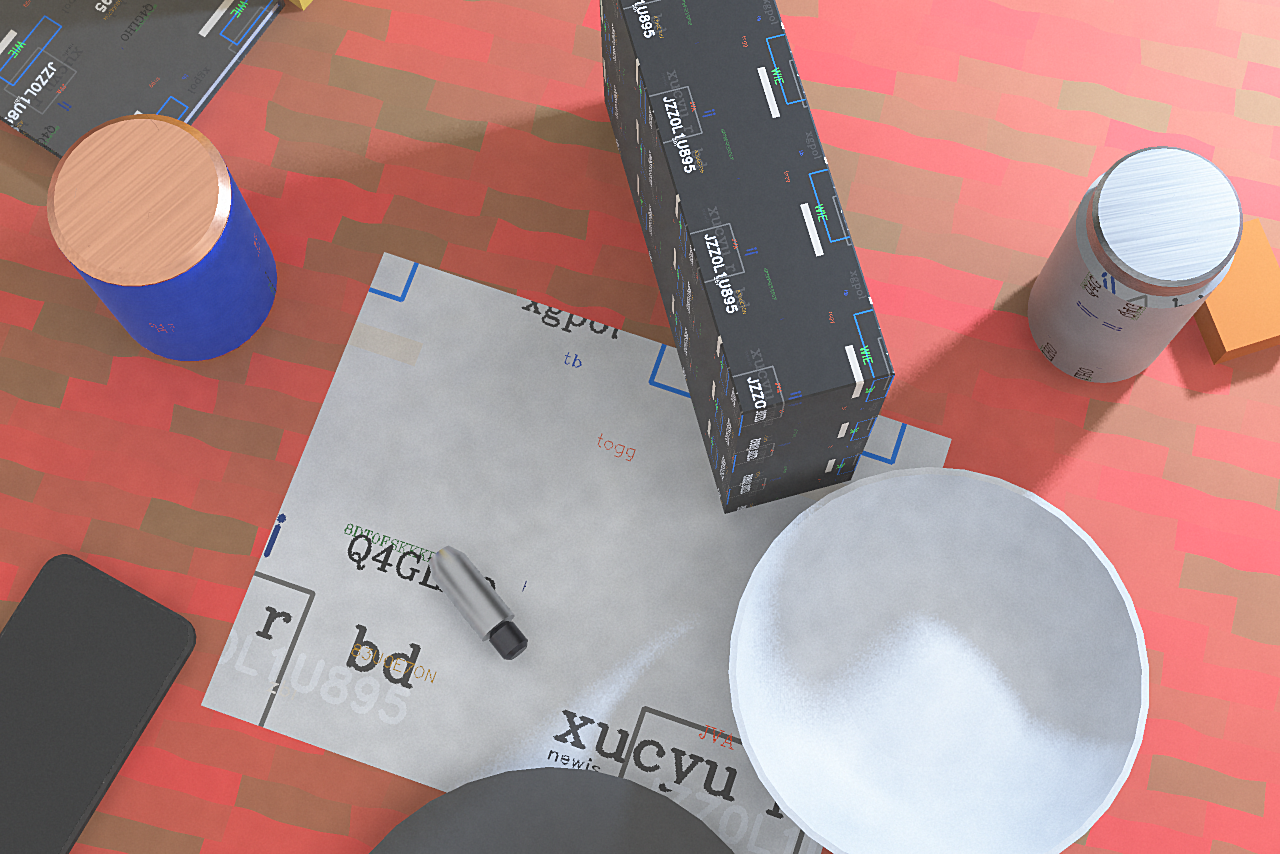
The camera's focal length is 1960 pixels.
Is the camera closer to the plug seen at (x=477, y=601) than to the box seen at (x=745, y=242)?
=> no
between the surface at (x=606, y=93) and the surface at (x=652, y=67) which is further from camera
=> the surface at (x=606, y=93)
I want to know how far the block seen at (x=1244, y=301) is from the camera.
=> 866 mm
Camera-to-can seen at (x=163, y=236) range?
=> 780 mm
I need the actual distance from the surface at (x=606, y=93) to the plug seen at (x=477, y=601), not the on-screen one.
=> 239 mm
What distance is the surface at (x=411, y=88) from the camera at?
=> 916 mm
